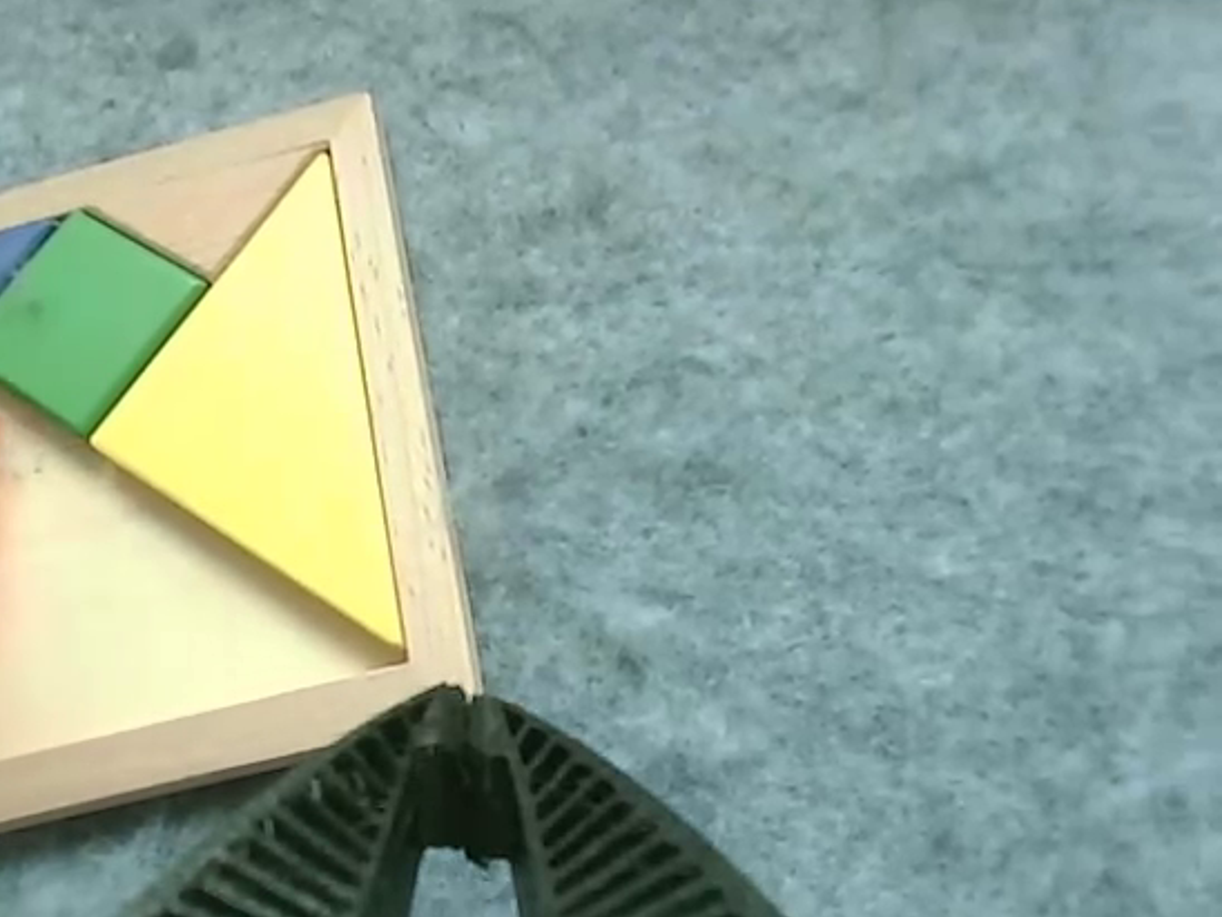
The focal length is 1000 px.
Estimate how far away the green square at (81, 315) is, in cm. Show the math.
Physical size ≈ 3.4 cm
Endpoints: (21, 393), (138, 244)
Apparent size = √((138 − 21)² + (393 − 244)²) = 189 px
Depth = focal length × physical size / apparent size = 1000 × 3.4 / 189 = 18.0 cm
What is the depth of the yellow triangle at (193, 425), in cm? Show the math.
Physical size ≈ 4.7 cm
Endpoints: (92, 441), (363, 399)
Apparent size = √((363 − 92)² + (441 − 399)²) = 274 px
Depth = focal length × physical size / apparent size = 1000 × 4.7 / 274 = 17.2 cm
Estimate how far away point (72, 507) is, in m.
0.176
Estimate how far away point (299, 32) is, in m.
0.209
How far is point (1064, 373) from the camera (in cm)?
16.0
